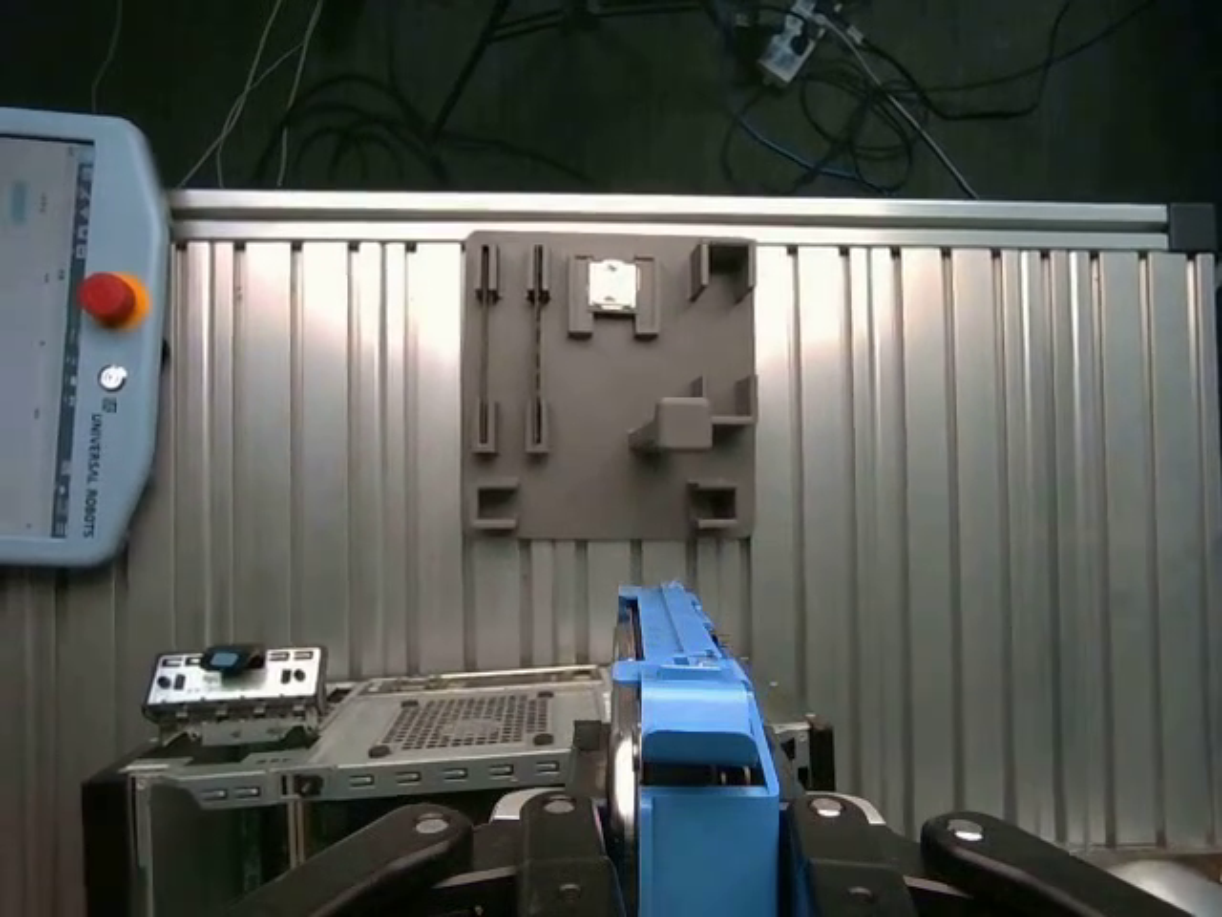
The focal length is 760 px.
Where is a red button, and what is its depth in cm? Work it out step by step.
Pixel: (107, 298)
Edges: (90, 315), (123, 281)
Size in pixels = sqrt((123 - 90)^2 + (315 - 281)^2) = 47 px
Physical size ≈ 2.9 cm
Distance from the camera = focal length * physical size / size in pixels = 760 * 2.9 / 47 = 46.9 cm
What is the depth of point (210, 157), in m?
1.349
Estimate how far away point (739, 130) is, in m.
1.393
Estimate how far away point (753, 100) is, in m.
1.394
